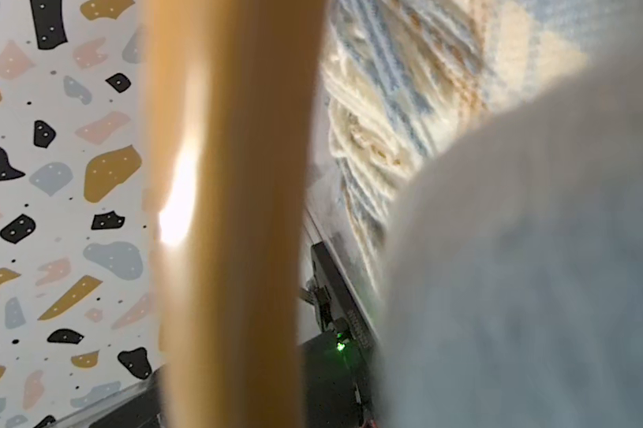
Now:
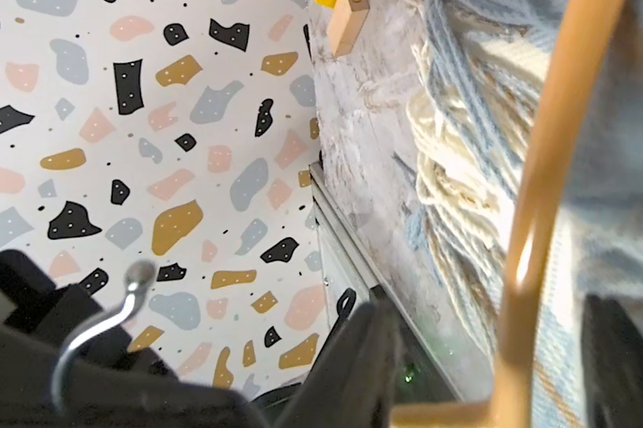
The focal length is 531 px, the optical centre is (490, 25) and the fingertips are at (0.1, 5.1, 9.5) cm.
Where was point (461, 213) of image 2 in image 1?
[373, 169]
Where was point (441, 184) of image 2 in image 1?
[352, 135]
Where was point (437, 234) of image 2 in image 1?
[350, 193]
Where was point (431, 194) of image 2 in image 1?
[342, 146]
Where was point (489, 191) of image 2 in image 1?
[400, 145]
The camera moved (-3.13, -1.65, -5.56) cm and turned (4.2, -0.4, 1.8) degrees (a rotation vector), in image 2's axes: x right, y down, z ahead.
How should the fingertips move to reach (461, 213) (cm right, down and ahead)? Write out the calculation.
Match in image 1: (373, 169)
Lens distortion: small
Corrected for the turn = (373, 169) rotated by (-4.2, 0.4, -1.8) degrees = (380, 215)
Disparity in x = 380 − 461 = -81 px
Pixels from centre = 380 − 490 = -110 px
Depth = (focal length × move right − pixels from centre × move ahead) / disparity = (531 × (-3.13) − (-110) × (-5.56)) / (-81) = (-1662.03 − 611.6) / (-81) = -2273.63 / (-81) = 28.1 cm
Right of the camera ≈ -1.5 cm
Down from the camera ≈ 9.3 cm
Offset = (right, down, depth) − fingertips = (-1.5, 9.3, 28.1) − (0.1, 5.1, 9.5) = (-1.6, 4.2, 18.6) cm
Would the fingertips close on that exact spot? no
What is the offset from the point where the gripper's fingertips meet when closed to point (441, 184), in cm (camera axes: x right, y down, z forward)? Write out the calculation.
Match in image 1: (352, 135)
Lens distortion: small
Corrected for the turn = (352, 135) rotated by (-4.2, 0.4, -1.8) degrees = (358, 180)
Disparity in x = 358 − 441 = -83 px
Pixels from centre = 358 − 490 = -132 px
Depth = (focal length × move right − pixels from centre × move ahead) / disparity = (531 × (-3.13) − (-132) × (-5.56)) / (-83) = (-1662.03 − 733.92) / (-83) = -2395.95 / (-83) = 28.9 cm
Right of the camera ≈ -2.6 cm
Down from the camera ≈ 8.1 cm
Offset = (right, down, depth) − fingertips = (-2.6, 8.1, 28.9) − (0.1, 5.1, 9.5) = (-2.7, 3.0, 19.4) cm
Would the fingertips close on that exact spot? no
